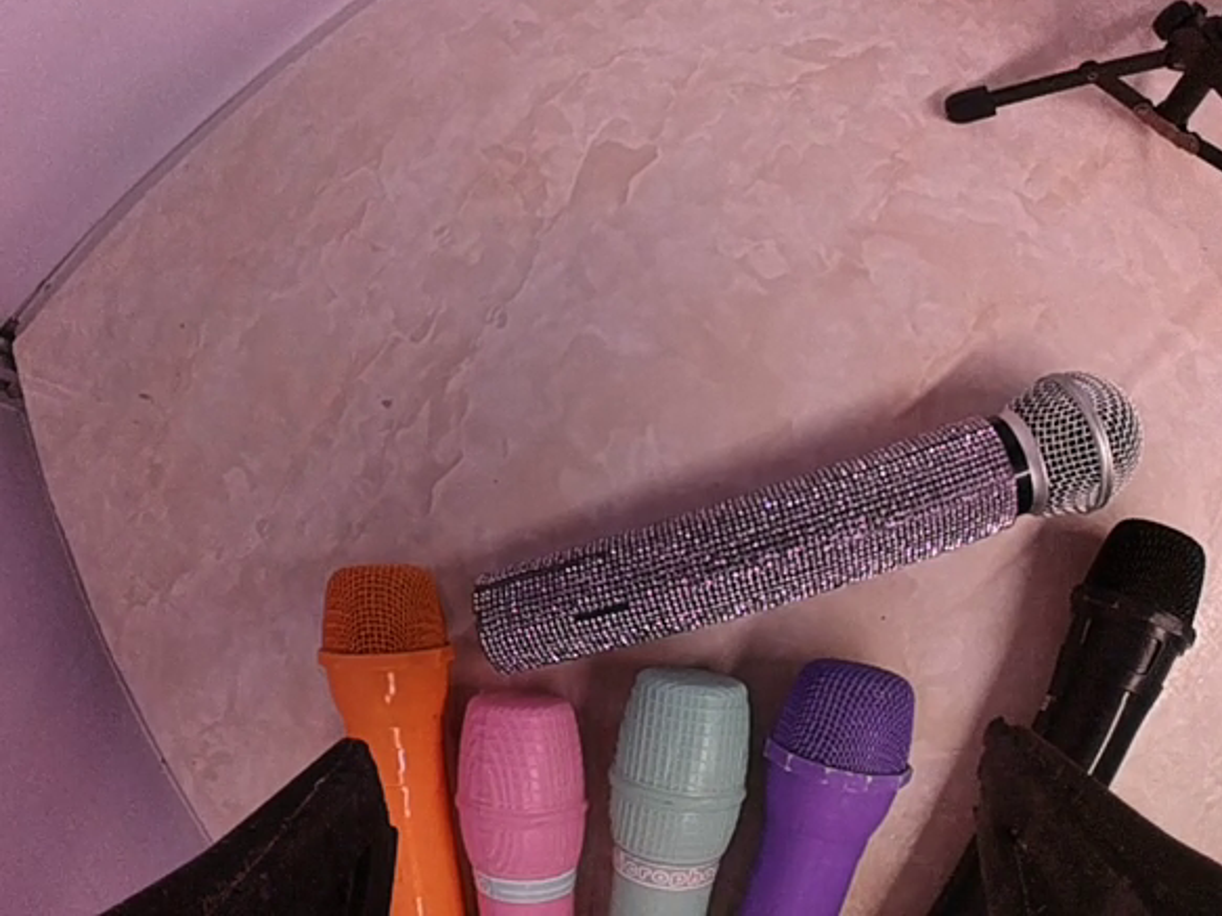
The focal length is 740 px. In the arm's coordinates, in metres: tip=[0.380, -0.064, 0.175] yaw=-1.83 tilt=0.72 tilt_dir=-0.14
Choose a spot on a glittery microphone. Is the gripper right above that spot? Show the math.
Glittery microphone: pixel (929, 495)
Going straight down, the gripper lands at: (723, 682)
Offset right in the picture ≈ 0.067 m
Offset up in the picture ≈ 0.055 m
Picture right, in the arm's axes = (cos(yaw), sin(yaw)) = (cos(-1.83), sin(-1.83)) = (-0.256, -0.967)
Picture up, in the arm's axes = (-sin(yaw), cos(yaw)) = (0.967, -0.256)
Move = offset right × picture right + offset up × picture up = 0.067 × (-0.256, -0.967) + 0.055 × (0.967, -0.256) = (0.036, -0.079) m
Target = tip + move = (0.380, -0.064) + (0.036, -0.079) = (0.416, -0.143) m
Length of the move = √(0.036² + (-0.079)²) = 0.087 m
Lined up (within 0.02 m)? 0.087 ≥ 0.02, so no
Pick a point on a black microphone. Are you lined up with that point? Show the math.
Black microphone: pixel (1135, 606)
Going straight down, the gripper lands at: (723, 682)
Offset right in the picture ≈ 0.136 m
Offset up in the picture ≈ 0.013 m
Picture right, in the arm's axes = (cos(yaw), sin(yaw)) = (cos(-1.83), sin(-1.83)) = (-0.256, -0.967)
Picture up, in the arm's axes = (-sin(yaw), cos(yaw)) = (0.967, -0.256)
Move = offset right × picture right + offset up × picture up = 0.136 × (-0.256, -0.967) + 0.013 × (0.967, -0.256) = (-0.022, -0.135) m
Target = tip + move = (0.380, -0.064) + (-0.022, -0.135) = (0.358, -0.199) m
Length of the move = √((-0.022)² + (-0.135)²) = 0.137 m
Lined up (within 0.02 m)? 0.137 ≥ 0.02, so no
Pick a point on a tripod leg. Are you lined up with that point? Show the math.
Tripod leg: pixel (975, 103)
Going straight down, the gripper lands at: (723, 682)
Offset right in the picture ≈ 0.120 m
Offset up in the picture ≈ 0.229 m
Picture right, in the arm's axes = (cos(yaw), sin(yaw)) = (cos(-1.83), sin(-1.83)) = (-0.256, -0.967)
Picture up, in the arm's axes = (-sin(yaw), cos(yaw)) = (0.967, -0.256)
Move = offset right × picture right + offset up × picture up = 0.120 × (-0.256, -0.967) + 0.229 × (0.967, -0.256) = (0.191, -0.175) m
Target = tip + move = (0.380, -0.064) + (0.191, -0.175) = (0.571, -0.239) m
Length of the move = √(0.191² + (-0.175)²) = 0.259 m
Lined up (within 0.02 m)? 0.259 ≥ 0.02, so no
